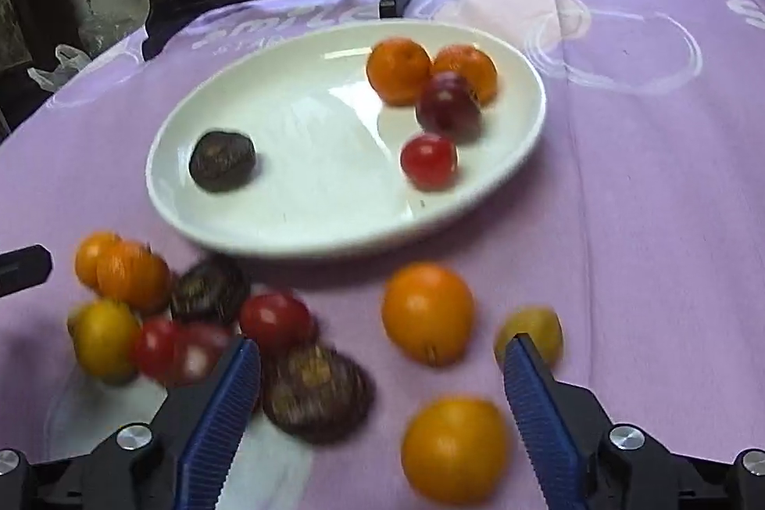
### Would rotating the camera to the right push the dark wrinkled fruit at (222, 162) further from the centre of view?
yes

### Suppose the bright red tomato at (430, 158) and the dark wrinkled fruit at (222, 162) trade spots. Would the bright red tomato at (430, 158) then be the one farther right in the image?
no

